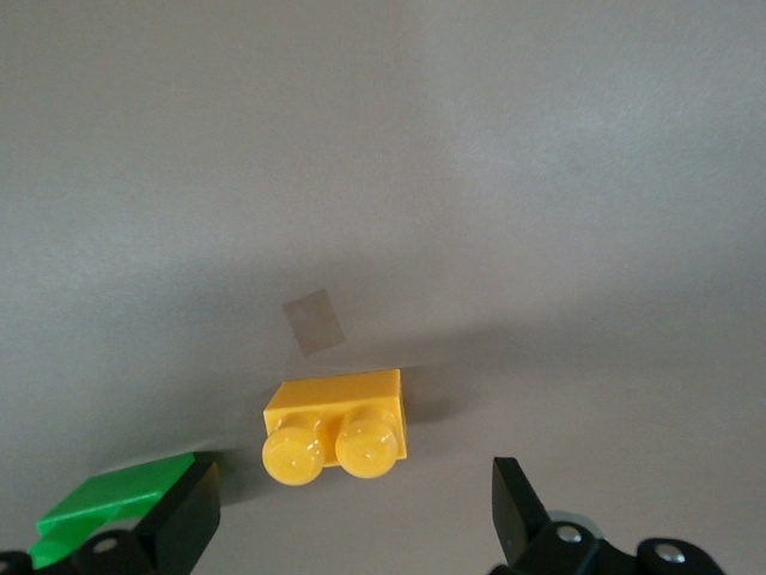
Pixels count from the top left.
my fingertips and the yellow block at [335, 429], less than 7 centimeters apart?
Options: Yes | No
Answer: Yes
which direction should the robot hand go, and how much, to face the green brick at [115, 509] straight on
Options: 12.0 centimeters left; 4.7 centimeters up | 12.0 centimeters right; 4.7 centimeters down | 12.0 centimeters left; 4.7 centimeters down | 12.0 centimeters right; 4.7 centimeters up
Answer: 12.0 centimeters left; 4.7 centimeters down
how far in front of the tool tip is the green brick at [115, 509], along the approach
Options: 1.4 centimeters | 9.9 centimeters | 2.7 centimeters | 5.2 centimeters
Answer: 5.2 centimeters
